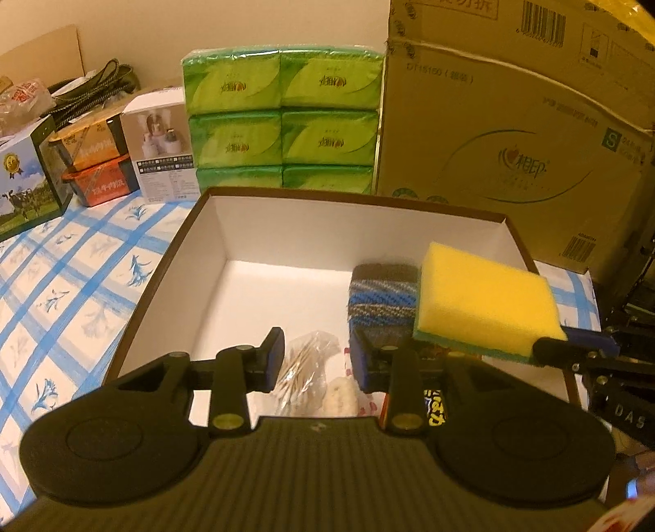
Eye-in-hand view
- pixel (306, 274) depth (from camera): 38 centimetres
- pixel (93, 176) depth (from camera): 46 centimetres
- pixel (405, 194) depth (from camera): 43 centimetres
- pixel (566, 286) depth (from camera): 37 centimetres
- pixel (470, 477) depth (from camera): 4 centimetres
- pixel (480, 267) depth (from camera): 20 centimetres
